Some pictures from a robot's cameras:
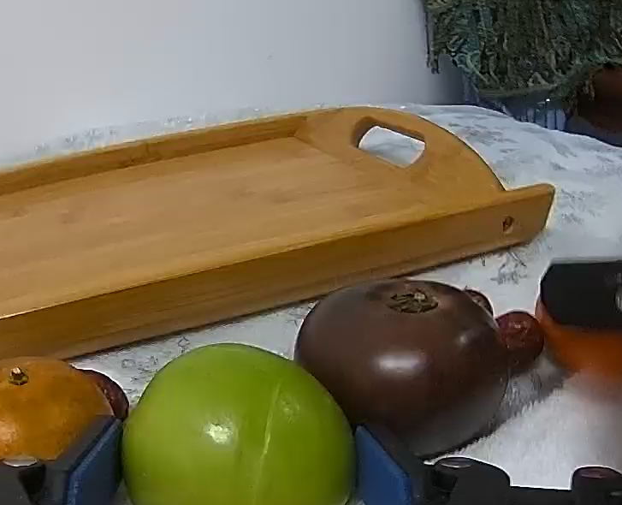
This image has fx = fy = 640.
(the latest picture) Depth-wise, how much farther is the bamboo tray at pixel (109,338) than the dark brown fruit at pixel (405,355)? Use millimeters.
Around 72 mm deeper.
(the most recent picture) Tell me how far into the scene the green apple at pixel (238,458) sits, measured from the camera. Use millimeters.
That's 131 mm.
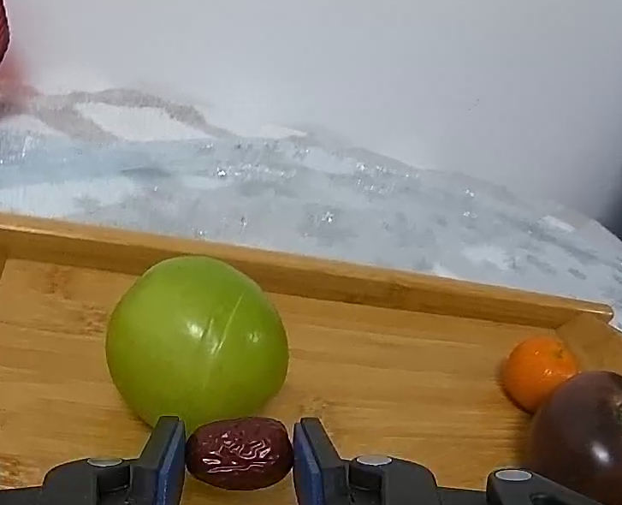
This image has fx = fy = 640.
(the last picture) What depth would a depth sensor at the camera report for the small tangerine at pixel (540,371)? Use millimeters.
Somewhere near 279 mm.
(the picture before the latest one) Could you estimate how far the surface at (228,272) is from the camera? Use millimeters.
The depth is 246 mm.
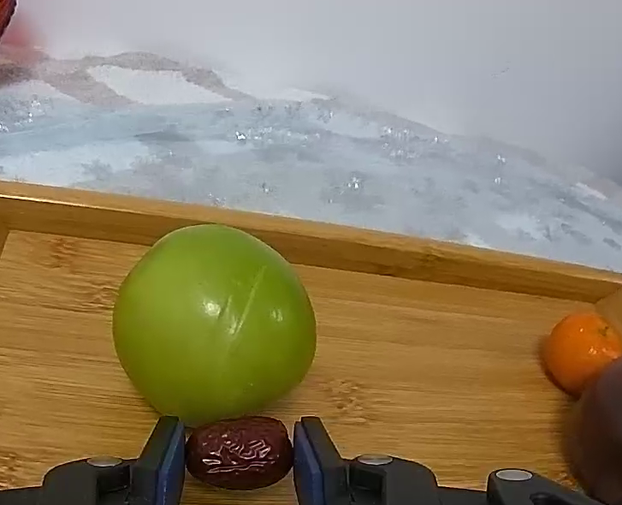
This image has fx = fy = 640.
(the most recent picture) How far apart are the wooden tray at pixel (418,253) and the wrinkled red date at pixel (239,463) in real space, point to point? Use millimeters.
About 176 mm apart.
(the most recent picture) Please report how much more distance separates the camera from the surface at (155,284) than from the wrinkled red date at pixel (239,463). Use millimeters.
Close to 34 mm.
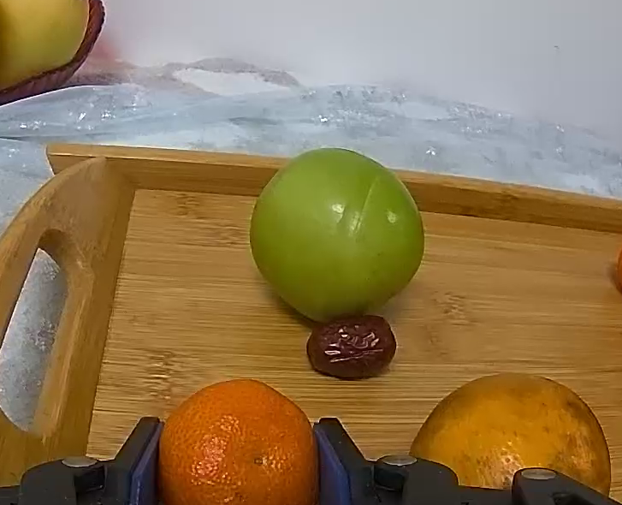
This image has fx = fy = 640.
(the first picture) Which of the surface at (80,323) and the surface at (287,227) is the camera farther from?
I'd go with the surface at (287,227).
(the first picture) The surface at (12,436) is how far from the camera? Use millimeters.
Approximately 144 mm.
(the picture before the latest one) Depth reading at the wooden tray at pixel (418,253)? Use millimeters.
It's about 294 mm away.
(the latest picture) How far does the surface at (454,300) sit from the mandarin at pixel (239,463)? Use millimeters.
Around 154 mm, point to point.
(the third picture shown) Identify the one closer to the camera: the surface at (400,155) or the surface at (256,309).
Pretty sure it's the surface at (256,309).
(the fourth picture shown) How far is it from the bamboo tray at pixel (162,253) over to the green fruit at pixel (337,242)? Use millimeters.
Looks like 85 mm.
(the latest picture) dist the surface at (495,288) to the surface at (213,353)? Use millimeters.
Just about 132 mm.
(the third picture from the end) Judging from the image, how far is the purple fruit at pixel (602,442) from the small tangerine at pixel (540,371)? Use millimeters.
About 60 mm apart.
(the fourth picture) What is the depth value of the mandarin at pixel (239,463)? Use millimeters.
The mandarin at pixel (239,463) sits about 129 mm away.
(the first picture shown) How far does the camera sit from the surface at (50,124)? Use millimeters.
Close to 750 mm.
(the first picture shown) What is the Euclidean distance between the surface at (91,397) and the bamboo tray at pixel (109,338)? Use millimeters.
Just about 77 mm.
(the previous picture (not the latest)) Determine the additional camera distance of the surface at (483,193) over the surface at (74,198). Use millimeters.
Just about 206 mm.
